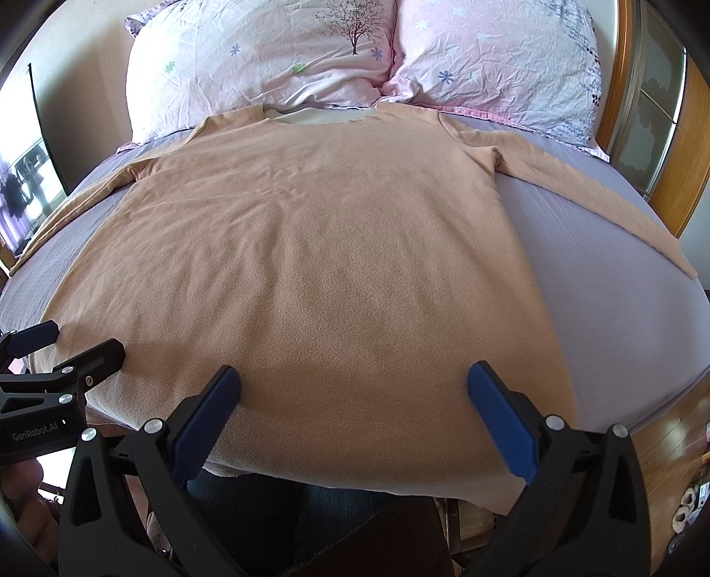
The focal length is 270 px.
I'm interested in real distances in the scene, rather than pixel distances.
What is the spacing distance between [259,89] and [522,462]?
504 mm

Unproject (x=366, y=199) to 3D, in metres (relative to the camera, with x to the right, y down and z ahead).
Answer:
(0.009, -0.065, 0.192)

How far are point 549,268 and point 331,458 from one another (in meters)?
0.176

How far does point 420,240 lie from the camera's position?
16.2 cm

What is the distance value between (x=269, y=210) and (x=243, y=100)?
1.043 ft

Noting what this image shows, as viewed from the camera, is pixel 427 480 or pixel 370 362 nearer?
pixel 427 480

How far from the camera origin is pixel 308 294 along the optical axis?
13.9 centimetres

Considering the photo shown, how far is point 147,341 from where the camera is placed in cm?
12.0

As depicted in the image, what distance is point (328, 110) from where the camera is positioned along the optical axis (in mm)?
359

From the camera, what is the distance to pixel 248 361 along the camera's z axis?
0.116m

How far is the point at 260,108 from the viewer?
34.9cm

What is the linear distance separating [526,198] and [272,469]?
0.910 feet

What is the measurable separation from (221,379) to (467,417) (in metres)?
0.100

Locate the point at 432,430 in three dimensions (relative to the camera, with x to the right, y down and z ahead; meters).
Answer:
(0.031, 0.056, 0.094)

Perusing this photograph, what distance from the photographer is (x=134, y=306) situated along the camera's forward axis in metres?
0.135

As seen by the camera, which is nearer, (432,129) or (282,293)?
(282,293)

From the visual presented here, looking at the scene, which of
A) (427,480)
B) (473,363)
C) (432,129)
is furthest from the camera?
(432,129)

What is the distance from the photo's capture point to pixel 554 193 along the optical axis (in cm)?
22.1

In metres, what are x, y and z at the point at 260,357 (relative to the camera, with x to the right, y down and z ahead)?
(-0.043, 0.031, 0.117)

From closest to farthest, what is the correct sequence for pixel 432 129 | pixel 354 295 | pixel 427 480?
pixel 427 480 < pixel 354 295 < pixel 432 129

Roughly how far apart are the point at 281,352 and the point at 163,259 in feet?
0.406

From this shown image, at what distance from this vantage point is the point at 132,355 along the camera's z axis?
11.4 cm

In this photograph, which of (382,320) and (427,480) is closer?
(427,480)
